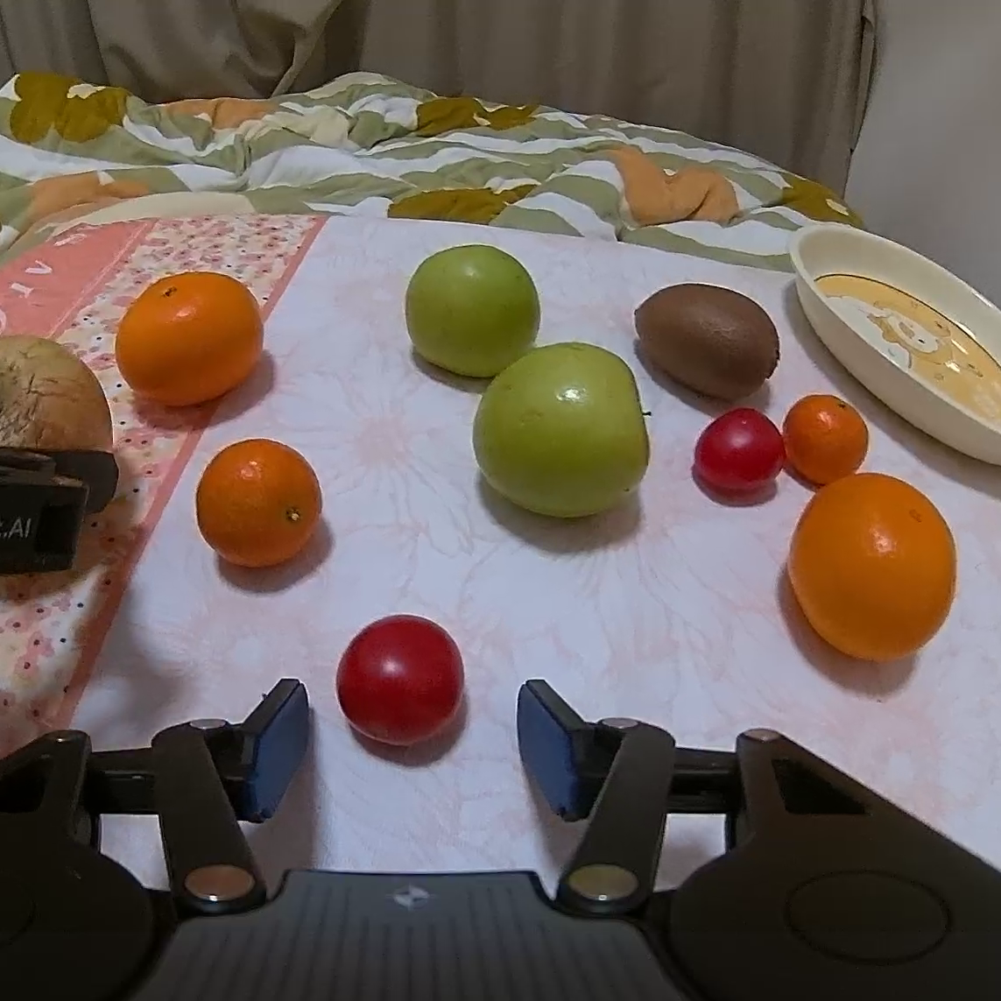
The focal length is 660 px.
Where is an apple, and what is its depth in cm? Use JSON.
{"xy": [557, 428], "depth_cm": 17.8}
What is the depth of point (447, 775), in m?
0.157
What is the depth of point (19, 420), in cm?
16.4
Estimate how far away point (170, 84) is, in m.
1.089
